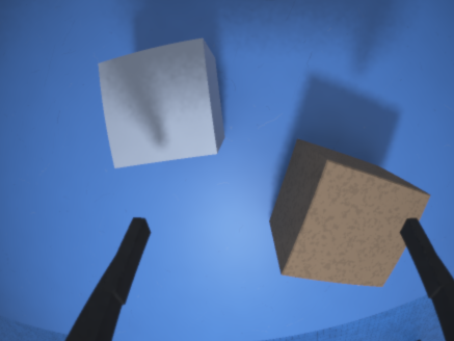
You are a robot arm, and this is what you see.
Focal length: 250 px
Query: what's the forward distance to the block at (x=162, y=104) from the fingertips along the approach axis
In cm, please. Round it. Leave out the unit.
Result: 5
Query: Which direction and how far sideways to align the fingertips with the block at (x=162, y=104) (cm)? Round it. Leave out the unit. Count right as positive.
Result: -6
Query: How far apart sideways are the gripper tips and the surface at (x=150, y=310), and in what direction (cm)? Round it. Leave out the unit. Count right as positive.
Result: -13
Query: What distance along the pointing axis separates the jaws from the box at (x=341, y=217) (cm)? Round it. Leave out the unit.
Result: 3
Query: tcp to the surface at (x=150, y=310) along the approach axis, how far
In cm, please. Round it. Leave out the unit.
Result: 4
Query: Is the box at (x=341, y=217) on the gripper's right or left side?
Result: right
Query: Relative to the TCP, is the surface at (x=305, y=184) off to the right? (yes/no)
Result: yes
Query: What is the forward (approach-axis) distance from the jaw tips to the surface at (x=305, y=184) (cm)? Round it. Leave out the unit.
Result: 5
